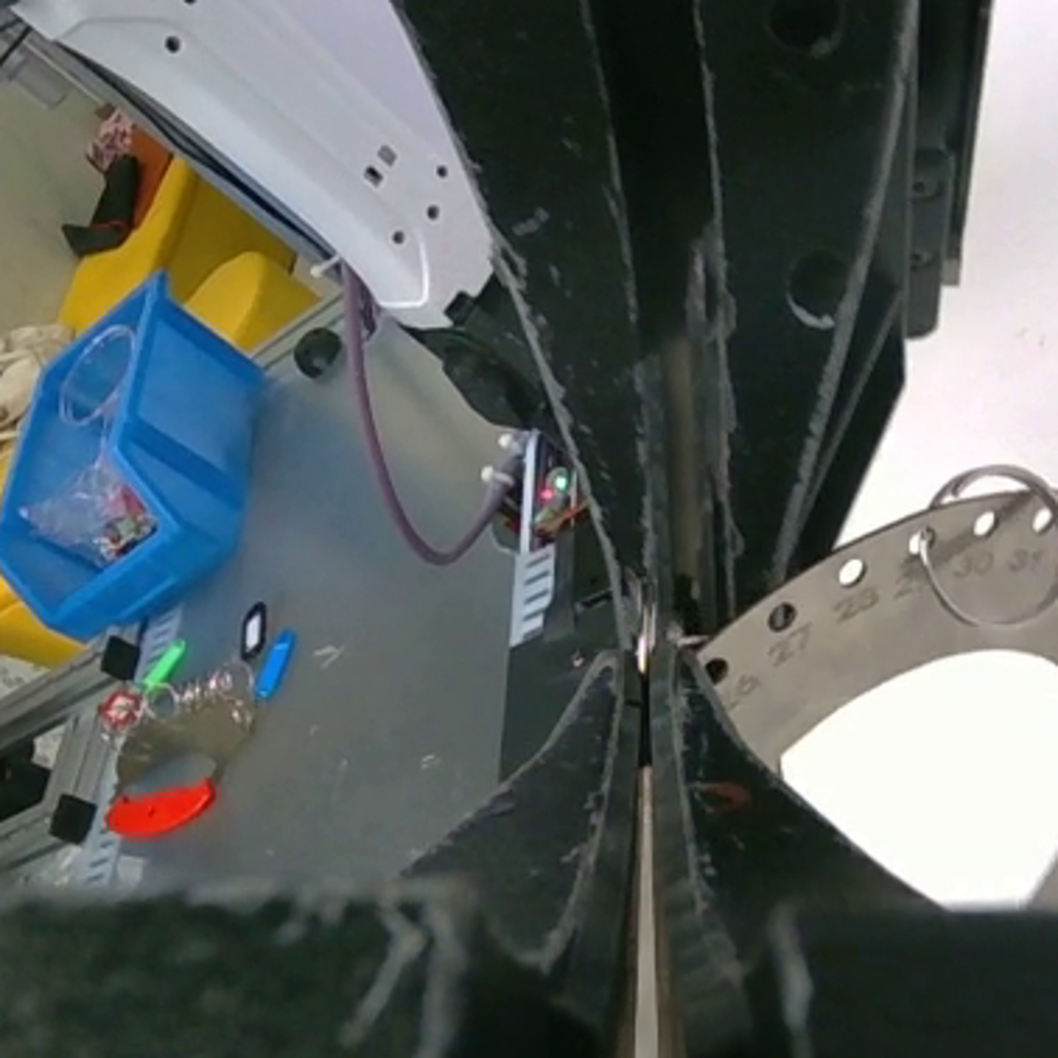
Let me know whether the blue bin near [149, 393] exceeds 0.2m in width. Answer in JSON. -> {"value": true}
